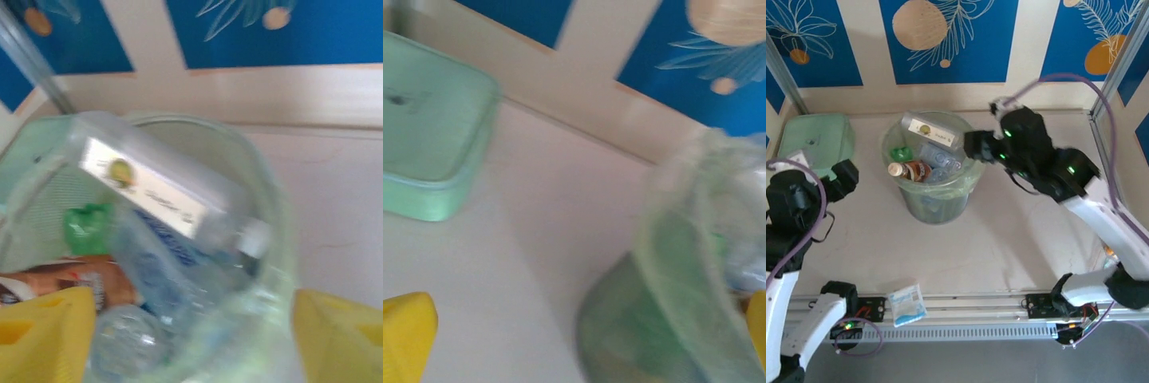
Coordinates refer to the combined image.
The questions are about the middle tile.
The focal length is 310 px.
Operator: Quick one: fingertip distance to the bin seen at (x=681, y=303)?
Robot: Approximately 16.0 cm
